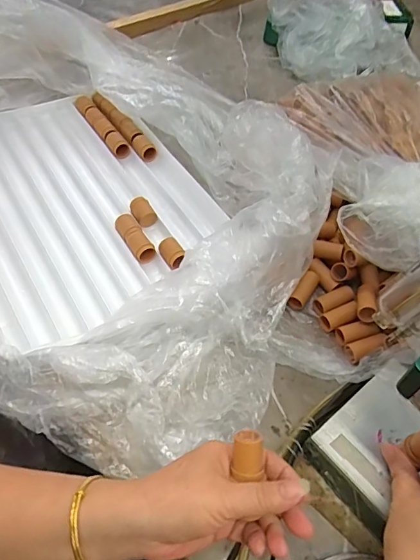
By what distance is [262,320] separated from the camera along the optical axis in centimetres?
44.0

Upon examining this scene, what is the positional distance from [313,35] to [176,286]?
616 mm

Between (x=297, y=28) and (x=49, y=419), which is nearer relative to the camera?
(x=49, y=419)

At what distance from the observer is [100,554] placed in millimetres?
280

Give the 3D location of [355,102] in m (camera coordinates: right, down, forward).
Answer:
(0.198, -0.242, 0.592)

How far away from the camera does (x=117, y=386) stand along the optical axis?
0.39 meters

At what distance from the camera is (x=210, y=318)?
1.460 ft

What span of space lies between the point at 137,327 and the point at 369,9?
0.66 meters

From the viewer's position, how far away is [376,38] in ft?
2.42

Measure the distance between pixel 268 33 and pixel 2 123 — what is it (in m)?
0.54

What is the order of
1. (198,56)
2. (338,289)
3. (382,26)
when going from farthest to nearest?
(198,56) → (382,26) → (338,289)

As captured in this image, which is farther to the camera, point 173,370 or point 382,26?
point 382,26

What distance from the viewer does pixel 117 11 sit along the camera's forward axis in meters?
0.92

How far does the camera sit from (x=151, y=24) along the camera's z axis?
2.671 feet

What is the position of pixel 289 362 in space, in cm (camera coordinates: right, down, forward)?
(8.6, 8.9, 47.0)

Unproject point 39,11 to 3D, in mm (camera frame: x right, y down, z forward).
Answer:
(-240, -379, 613)

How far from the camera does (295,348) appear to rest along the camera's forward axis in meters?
0.48

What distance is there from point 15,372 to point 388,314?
1.056 ft

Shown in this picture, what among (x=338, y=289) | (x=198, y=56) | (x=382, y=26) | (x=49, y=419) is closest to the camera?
(x=49, y=419)

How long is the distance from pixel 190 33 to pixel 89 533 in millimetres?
854

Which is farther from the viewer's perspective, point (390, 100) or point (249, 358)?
point (390, 100)

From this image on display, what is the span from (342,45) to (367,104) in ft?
0.85

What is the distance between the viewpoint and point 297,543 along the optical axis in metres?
0.37
